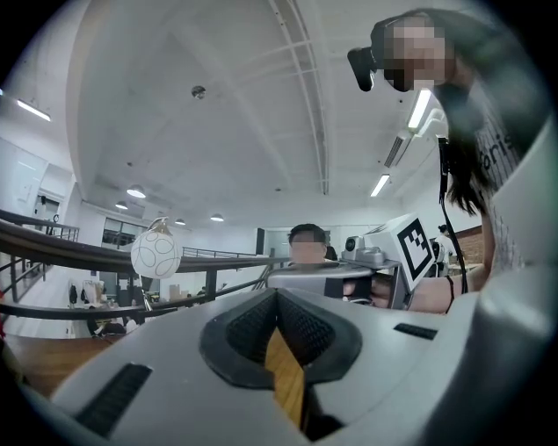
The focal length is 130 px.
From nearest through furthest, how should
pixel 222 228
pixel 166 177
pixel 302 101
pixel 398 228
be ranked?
pixel 398 228, pixel 302 101, pixel 166 177, pixel 222 228

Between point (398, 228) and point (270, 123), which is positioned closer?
point (398, 228)

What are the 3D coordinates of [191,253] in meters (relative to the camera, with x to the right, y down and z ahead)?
(-4.067, 1.410, 5.402)

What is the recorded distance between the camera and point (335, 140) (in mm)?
2241

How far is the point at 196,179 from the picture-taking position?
366.8 cm

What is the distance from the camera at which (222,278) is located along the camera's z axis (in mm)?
4839

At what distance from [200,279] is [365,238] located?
5.96m

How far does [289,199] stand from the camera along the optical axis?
15.325 feet

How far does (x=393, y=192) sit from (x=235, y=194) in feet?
17.63

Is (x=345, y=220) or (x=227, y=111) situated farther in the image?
(x=345, y=220)

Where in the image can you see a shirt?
(504, 161)

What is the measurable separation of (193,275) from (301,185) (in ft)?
17.60

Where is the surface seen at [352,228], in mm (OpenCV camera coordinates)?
(2392, 184, 3995)

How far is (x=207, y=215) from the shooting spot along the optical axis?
17.717ft

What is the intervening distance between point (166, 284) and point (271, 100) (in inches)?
266.16

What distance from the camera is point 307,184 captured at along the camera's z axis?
12.998 ft

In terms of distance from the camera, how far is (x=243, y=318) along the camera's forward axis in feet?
0.21

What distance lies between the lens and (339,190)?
404.8 centimetres
